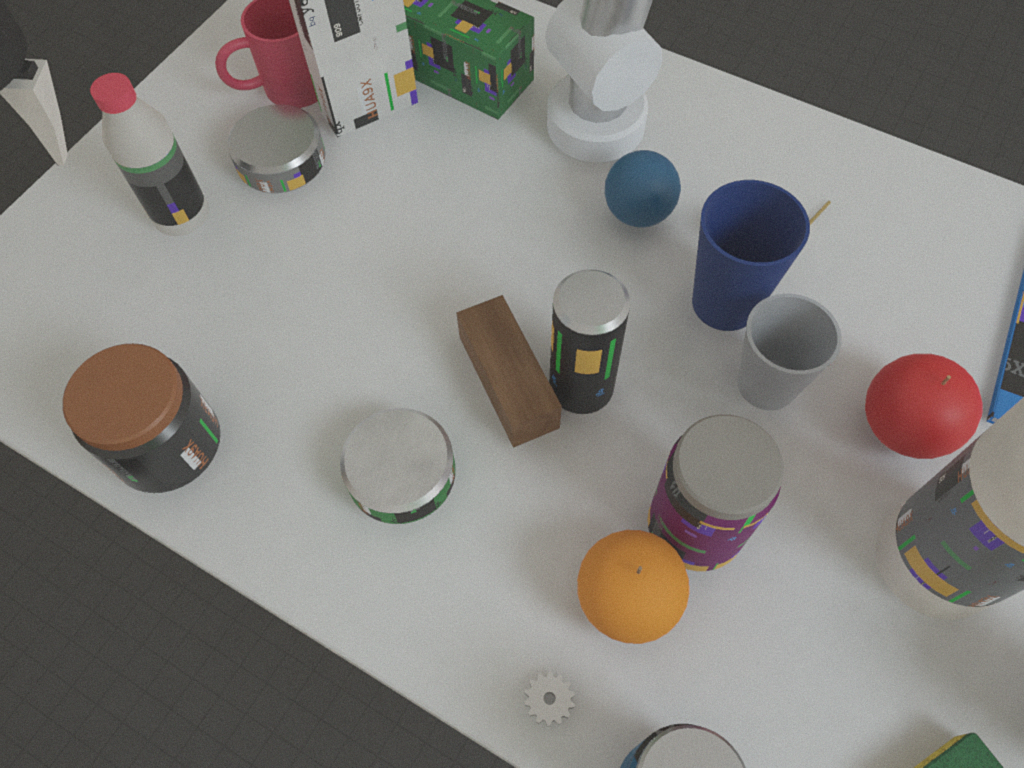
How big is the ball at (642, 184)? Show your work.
Actual size ≈ 6.5 cm
Endpoints: (642, 150), (642, 227)
Size in the image = 227 − 150 = 77 px
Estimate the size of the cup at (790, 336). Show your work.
Actual size ≈ 9.0 cm
Endpoints: (739, 388), (822, 305)
Size in the image = √((822 − 739)² + (388 − 305)²) = 117 px
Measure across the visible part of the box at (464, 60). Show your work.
Actual size ≈ 11.8 cm
Endpoints: (412, 60), (533, 60)
Size in the image = 533 − 412 = 121 px
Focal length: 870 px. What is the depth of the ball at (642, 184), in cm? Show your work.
Distance = focal length × actual size ÷ size in the image = 870 × 6.5 ÷ 77 = 73.4 cm
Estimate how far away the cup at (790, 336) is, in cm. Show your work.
Distance = focal length × actual size ÷ size in the image = 870 × 9.0 ÷ 117 = 66.9 cm
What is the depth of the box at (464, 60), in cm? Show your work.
Distance = focal length × actual size ÷ size in the image = 870 × 11.8 ÷ 121 = 84.8 cm
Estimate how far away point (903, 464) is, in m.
0.675
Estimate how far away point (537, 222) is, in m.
0.790
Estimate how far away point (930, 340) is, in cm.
72.6
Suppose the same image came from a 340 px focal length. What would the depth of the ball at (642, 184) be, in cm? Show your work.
Distance = focal length × actual size ÷ size in the image = 340 × 6.5 ÷ 77 = 28.7 cm
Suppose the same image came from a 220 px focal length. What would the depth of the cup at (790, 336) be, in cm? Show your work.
Distance = focal length × actual size ÷ size in the image = 220 × 9.0 ÷ 117 = 16.9 cm
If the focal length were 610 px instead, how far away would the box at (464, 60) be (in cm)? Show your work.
Distance = focal length × actual size ÷ size in the image = 610 × 11.8 ÷ 121 = 59.5 cm
